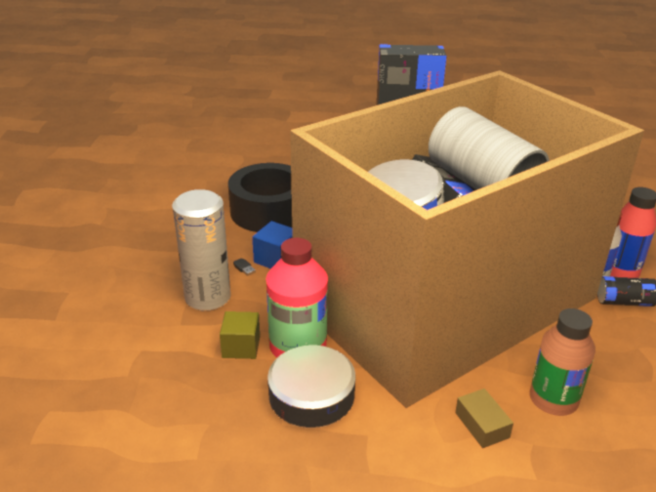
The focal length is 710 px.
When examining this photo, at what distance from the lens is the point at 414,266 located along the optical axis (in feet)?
1.977

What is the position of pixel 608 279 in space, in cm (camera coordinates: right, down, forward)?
(32.7, 3.9, 81.4)

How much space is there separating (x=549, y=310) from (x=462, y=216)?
246mm

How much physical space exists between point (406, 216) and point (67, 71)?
1.061m

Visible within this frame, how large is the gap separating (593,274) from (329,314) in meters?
0.308

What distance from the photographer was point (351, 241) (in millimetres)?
674

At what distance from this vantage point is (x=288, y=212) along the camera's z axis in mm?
937

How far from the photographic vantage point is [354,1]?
1861 millimetres

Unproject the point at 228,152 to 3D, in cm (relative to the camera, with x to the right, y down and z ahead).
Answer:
(-15.9, -14.9, 113.7)

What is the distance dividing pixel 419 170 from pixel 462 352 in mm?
189

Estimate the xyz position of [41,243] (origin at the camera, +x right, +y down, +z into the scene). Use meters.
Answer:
(-0.369, -0.003, 0.921)

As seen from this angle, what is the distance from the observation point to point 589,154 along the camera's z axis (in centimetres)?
67.1

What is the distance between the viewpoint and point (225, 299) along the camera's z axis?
0.812 m

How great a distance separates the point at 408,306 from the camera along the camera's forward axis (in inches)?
24.79

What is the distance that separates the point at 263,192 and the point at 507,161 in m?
0.438

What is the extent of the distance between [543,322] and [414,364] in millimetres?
202

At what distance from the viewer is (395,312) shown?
0.651 meters

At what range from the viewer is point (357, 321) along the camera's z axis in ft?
2.346
